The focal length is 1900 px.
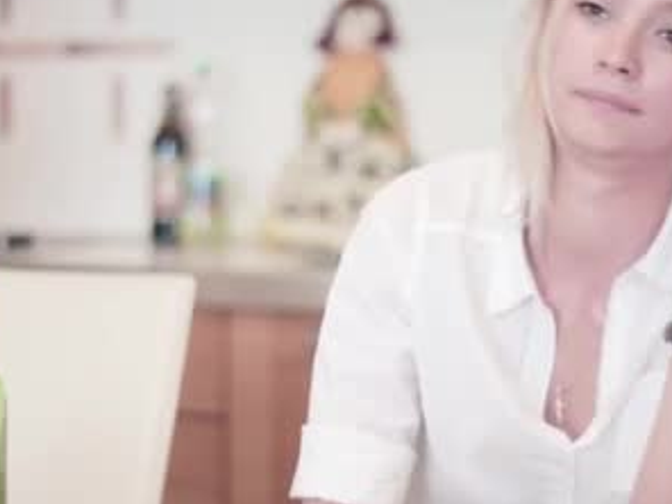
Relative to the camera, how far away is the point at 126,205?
381 cm

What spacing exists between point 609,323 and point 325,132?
5.92ft

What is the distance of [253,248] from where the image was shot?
3.55 metres

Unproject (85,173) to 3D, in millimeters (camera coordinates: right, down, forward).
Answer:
(-508, -159, 3840)

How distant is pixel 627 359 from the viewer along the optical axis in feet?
5.79

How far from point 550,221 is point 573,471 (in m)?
0.24

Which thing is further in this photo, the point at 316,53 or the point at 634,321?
the point at 316,53

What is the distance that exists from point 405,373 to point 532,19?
14.3 inches

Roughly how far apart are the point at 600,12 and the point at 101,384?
679 millimetres

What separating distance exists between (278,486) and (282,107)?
0.86 metres

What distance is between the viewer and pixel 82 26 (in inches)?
150

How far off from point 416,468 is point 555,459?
0.52 feet

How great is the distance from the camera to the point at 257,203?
3.69 meters

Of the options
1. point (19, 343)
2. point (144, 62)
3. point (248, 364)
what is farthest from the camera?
point (144, 62)

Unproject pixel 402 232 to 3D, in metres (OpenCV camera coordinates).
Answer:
(0.06, -0.02, 1.83)

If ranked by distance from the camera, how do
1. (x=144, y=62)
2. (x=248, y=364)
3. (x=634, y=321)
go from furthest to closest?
(x=144, y=62)
(x=248, y=364)
(x=634, y=321)

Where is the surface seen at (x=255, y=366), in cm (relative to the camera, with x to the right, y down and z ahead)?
(-13, 19, 313)

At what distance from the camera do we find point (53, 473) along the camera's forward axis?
6.68 feet

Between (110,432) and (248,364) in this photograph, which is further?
(248,364)

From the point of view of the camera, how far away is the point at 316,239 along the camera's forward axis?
133 inches

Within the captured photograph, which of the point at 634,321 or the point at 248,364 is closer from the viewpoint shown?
the point at 634,321

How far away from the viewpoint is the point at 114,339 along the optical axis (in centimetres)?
204

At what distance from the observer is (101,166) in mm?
3824
